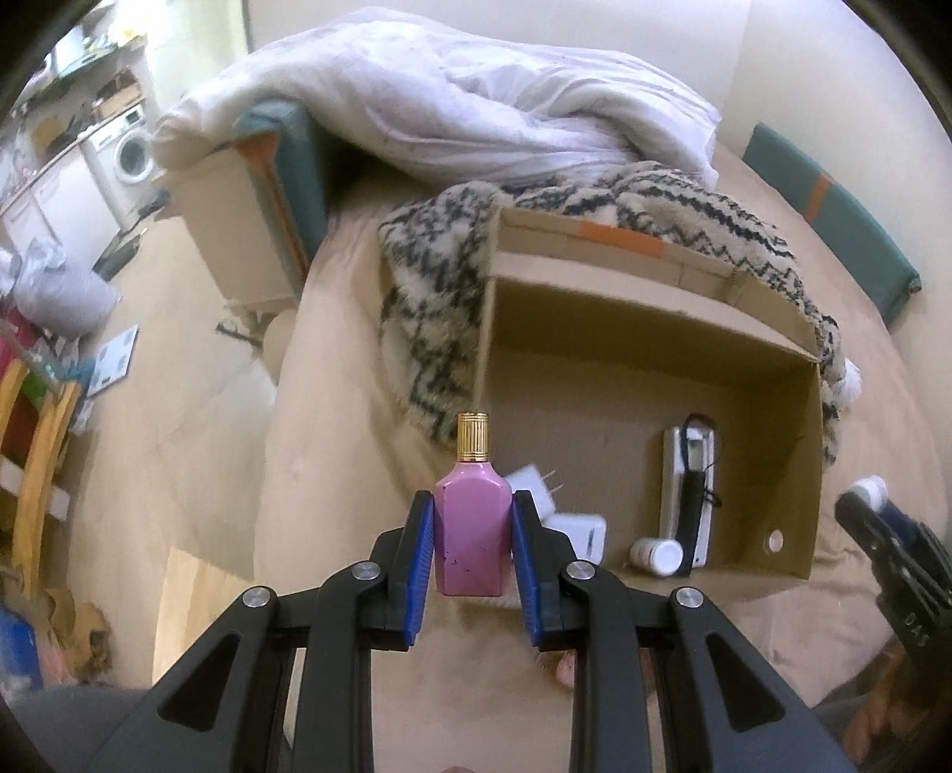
> What does the pink bottle measure across?
A) 4 centimetres
B) 2 centimetres
B)
> Would you say the white duvet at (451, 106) or the cardboard box at (613, 333) is farther from the camera?
A) the cardboard box
B) the white duvet
B)
> Where along the depth axis is the pink bottle, counting from the camera?
A) 11 centimetres
B) 23 centimetres
A)
> The cardboard box at (613, 333) from the pink bottle at (474, 500), distance?
A) 38 centimetres
B) 27 centimetres
C) 19 centimetres
C)
